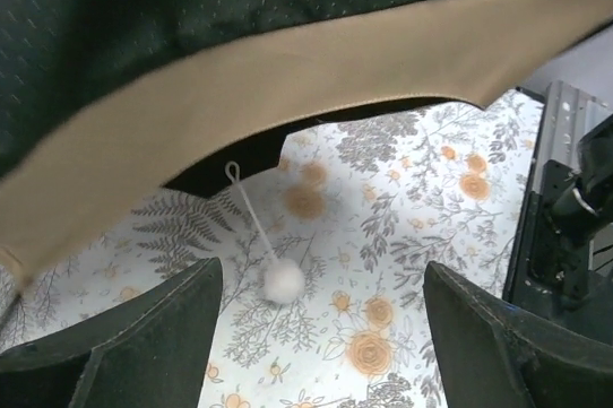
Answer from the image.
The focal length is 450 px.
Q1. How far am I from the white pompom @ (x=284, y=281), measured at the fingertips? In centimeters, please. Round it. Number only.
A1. 27

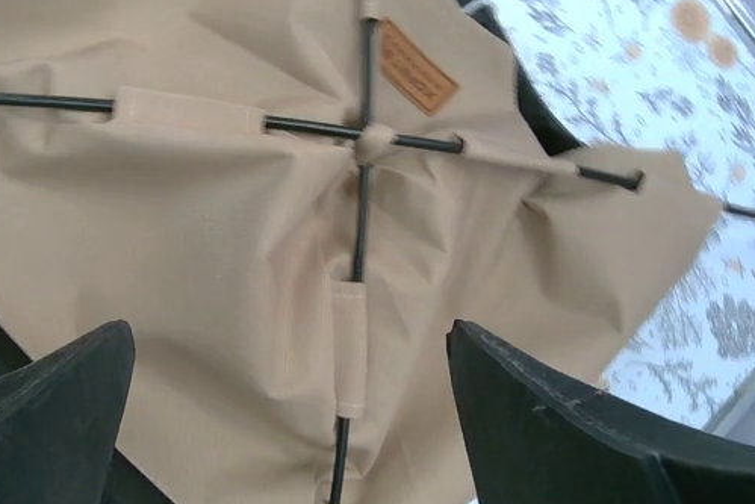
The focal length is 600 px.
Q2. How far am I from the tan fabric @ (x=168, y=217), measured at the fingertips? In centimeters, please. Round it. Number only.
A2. 16

